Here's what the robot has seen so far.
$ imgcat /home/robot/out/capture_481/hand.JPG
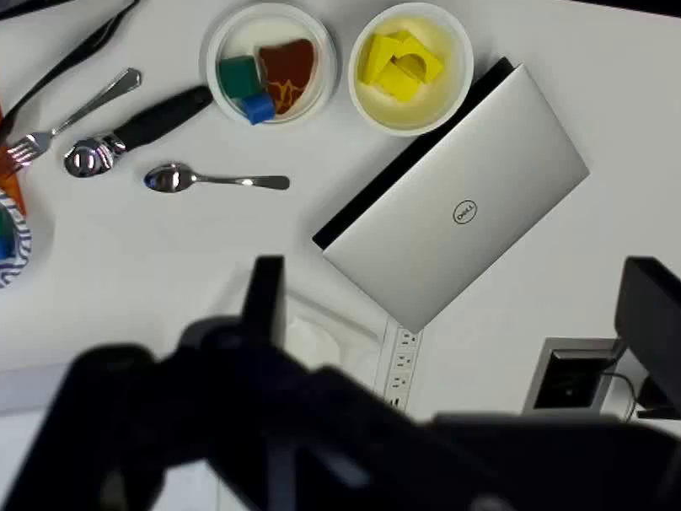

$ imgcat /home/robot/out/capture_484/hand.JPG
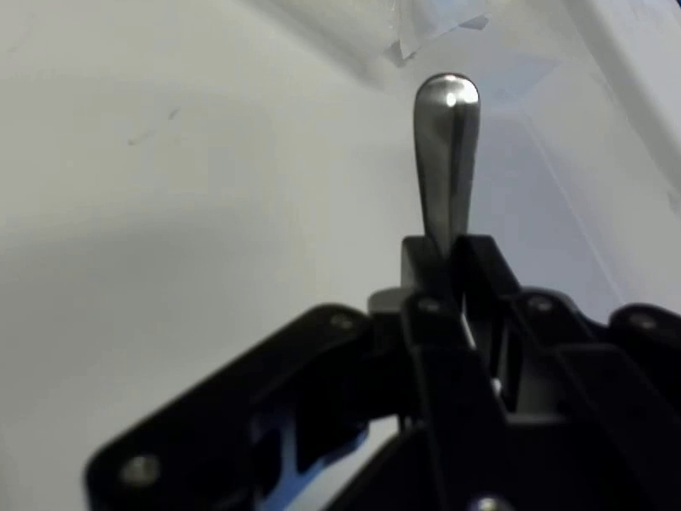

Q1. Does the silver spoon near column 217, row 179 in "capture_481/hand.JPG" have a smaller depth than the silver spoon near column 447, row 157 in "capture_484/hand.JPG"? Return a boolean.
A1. false

